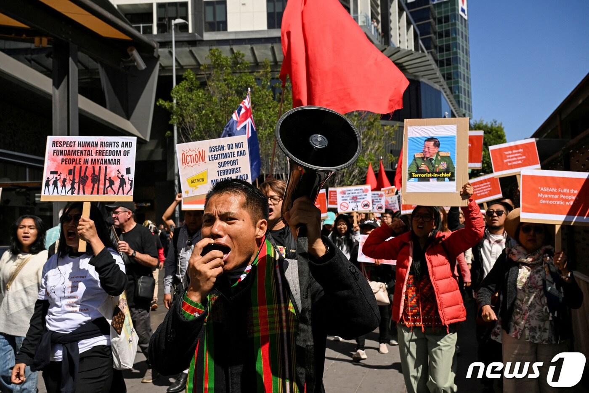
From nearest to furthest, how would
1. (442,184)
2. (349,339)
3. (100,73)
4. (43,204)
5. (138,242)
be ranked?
(349,339)
(442,184)
(138,242)
(43,204)
(100,73)

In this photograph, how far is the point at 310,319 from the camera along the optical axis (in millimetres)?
1978

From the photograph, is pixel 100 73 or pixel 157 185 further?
pixel 157 185

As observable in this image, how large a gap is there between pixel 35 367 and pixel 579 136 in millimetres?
5493

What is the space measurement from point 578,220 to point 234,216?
3209 mm

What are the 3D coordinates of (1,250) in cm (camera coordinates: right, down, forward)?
(-616, 114, 1071)

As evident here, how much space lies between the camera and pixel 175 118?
2614 centimetres

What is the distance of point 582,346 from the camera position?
523cm

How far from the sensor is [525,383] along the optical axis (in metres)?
4.07

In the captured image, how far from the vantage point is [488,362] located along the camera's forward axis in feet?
16.6

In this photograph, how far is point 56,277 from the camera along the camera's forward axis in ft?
11.6

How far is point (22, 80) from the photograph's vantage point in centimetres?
1354

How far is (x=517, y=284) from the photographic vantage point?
13.8 feet

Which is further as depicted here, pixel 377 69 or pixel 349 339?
pixel 377 69

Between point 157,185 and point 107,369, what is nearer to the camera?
point 107,369

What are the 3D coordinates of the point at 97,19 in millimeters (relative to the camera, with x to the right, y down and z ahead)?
(-3778, -3387, 9758)

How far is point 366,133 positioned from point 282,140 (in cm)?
2506

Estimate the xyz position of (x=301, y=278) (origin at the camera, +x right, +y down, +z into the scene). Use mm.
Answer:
(25, 320, 1987)

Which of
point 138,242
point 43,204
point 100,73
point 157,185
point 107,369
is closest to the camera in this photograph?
point 107,369

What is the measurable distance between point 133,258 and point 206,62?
27.2 m

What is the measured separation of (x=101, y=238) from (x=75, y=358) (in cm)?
87

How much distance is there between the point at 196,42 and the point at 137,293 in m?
31.4

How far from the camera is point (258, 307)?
6.55 feet
